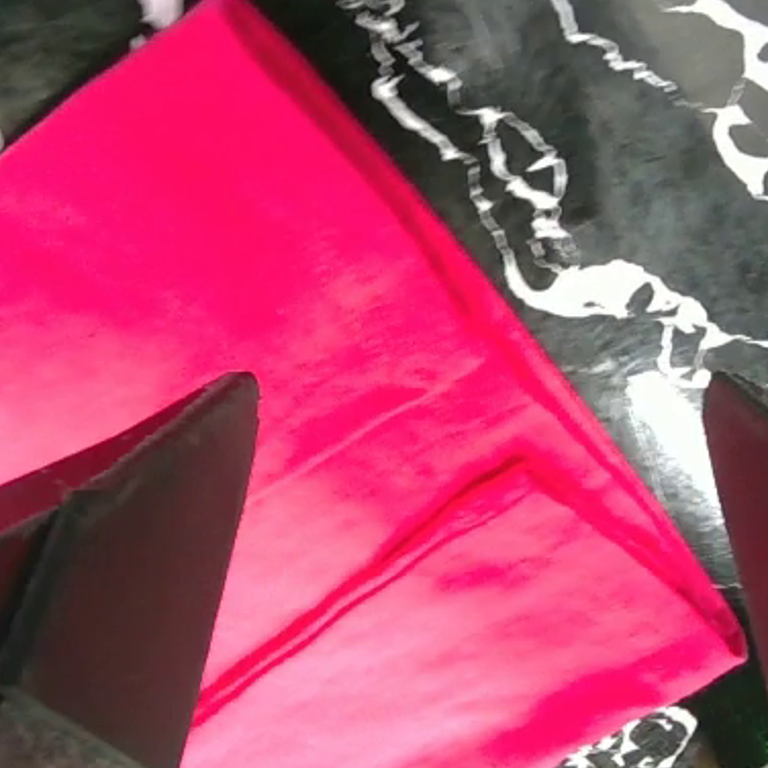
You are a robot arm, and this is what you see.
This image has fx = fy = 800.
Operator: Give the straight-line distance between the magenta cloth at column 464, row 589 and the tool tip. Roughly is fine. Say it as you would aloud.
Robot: Nine centimetres.
